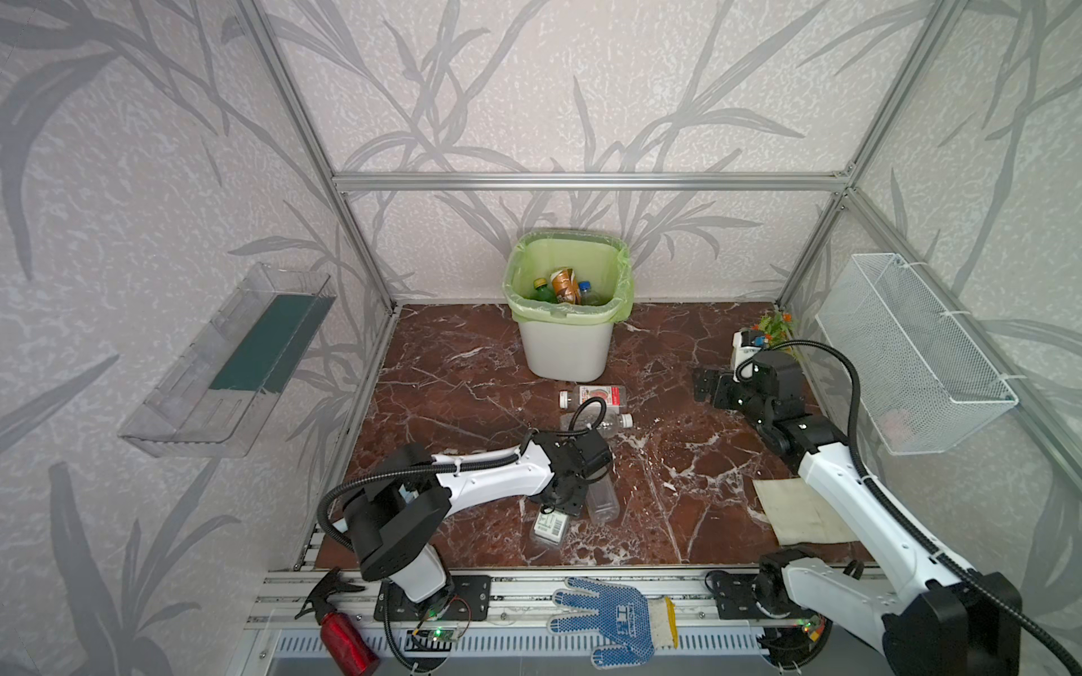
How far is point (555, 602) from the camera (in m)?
0.74
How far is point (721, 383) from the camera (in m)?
0.73
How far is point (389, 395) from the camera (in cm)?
103.8
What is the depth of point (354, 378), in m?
1.11
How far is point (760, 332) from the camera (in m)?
0.73
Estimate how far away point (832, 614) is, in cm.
55.6
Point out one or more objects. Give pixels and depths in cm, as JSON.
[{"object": "white plastic trash bin", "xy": [557, 352], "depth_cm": 98.2}, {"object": "green circuit board", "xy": [428, 634], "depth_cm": 71.8}, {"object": "blue dotted work glove", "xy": [643, 626], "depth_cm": 71.8}]
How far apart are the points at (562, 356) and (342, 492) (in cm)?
62.2
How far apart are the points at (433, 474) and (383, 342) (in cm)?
82.9
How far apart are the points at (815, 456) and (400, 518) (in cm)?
50.7
